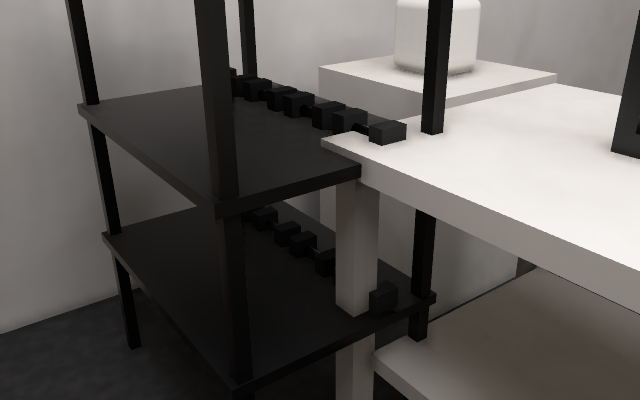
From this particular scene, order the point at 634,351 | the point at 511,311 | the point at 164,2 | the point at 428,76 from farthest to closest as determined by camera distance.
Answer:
the point at 164,2
the point at 511,311
the point at 634,351
the point at 428,76

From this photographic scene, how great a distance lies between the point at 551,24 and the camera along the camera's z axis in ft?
9.388

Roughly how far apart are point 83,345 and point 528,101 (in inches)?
54.89

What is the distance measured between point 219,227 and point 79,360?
1.003 metres

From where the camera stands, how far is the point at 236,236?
885 millimetres

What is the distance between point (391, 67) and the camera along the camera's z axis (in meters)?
1.873

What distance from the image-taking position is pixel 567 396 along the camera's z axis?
1116 mm

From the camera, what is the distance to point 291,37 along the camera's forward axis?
6.571 ft

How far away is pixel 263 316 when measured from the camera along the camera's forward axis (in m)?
1.174

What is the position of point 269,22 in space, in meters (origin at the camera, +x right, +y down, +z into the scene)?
(-0.171, -0.600, 1.933)

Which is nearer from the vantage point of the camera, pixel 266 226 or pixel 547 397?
pixel 547 397

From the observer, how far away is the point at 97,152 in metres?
1.418

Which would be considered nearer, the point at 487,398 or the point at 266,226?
the point at 487,398

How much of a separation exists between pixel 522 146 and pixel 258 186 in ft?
1.558

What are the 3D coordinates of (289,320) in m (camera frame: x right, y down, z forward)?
(-0.062, 0.244, 1.161)

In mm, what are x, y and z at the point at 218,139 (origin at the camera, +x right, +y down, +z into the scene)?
(-144, -86, 811)

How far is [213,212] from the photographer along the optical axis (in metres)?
0.845

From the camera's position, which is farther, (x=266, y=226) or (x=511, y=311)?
(x=266, y=226)

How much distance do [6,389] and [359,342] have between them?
991 mm

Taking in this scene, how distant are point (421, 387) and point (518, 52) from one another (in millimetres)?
2108

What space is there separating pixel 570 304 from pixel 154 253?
1031 millimetres

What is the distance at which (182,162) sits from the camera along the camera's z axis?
1.002m

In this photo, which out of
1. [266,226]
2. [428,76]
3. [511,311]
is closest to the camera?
[428,76]
